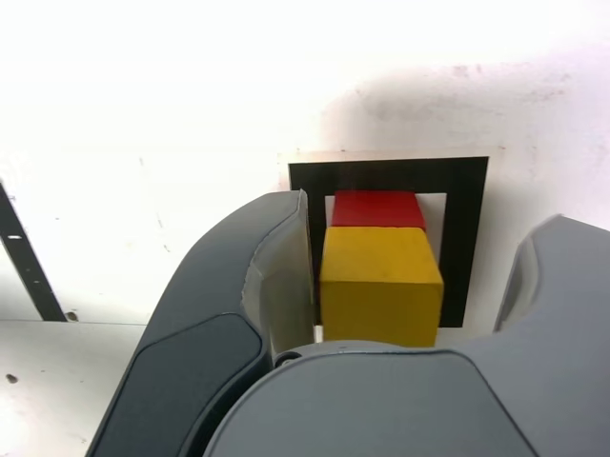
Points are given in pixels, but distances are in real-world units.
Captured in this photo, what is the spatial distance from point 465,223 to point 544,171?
4.3 centimetres

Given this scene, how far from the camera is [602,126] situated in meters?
0.164

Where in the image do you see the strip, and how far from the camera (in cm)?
(25,253), 23.8 cm

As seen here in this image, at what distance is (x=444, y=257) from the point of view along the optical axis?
0.667 feet

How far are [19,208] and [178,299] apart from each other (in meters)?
0.204

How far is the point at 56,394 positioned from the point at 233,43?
0.311m

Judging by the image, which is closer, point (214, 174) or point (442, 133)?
point (442, 133)

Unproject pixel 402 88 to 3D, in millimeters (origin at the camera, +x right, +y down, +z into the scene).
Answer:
(45, -64, 167)

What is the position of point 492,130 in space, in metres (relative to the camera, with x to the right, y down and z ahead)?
(0.088, -0.045, 0.171)

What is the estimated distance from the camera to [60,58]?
179 millimetres

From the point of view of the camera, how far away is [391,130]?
176 millimetres

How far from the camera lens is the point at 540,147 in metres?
0.171

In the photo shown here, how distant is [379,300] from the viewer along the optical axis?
0.413ft

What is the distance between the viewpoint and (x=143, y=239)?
0.727 ft

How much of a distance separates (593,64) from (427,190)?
83mm

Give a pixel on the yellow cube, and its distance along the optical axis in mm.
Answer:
(382, 281), 124 mm

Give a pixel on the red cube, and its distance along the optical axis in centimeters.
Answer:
[377,209], 17.0 centimeters

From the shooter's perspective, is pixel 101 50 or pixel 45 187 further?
pixel 45 187

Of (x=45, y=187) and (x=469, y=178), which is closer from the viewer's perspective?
(x=469, y=178)

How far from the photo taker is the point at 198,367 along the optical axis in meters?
0.065
